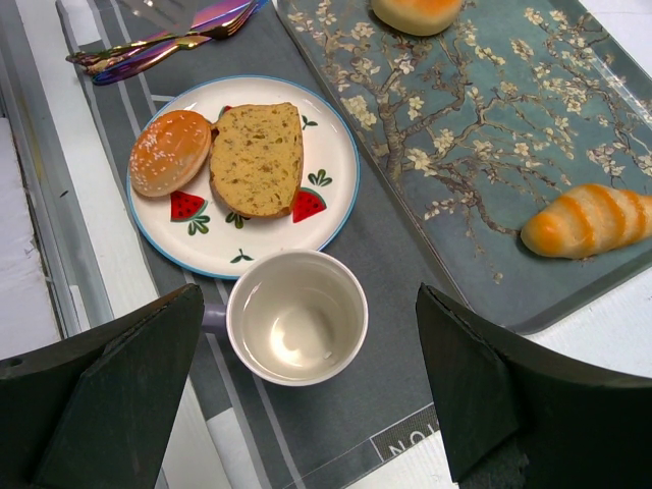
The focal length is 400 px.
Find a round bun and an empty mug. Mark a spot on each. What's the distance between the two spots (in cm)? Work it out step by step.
Round bun: at (171, 153), depth: about 33.5 cm
Empty mug: at (295, 317), depth: about 32.6 cm
Difference across the image: about 17.2 cm
Depth difference = 33.5 - 32.6 = 0.9 cm
Total distance = sqrt(difference across the image^2 + depth difference^2) = sqrt(17.2^2 + 0.9^2) = 17.2 cm
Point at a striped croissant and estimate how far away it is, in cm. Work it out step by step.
Position in the image: (586, 233)
Opposite edges: (577, 185), (596, 254)
Span in pixels = sqrt((596 - 577)^2 + (254 - 185)^2) = 72 px
Physical span: about 6.2 cm
Depth = focal length * physical span / span in pixels = 400 * 6.2 / 72 = 34.4 cm
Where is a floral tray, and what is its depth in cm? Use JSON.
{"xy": [478, 132], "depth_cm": 39.6}
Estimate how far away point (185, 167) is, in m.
0.34
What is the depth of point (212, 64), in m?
0.41
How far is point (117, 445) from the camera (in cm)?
8.6
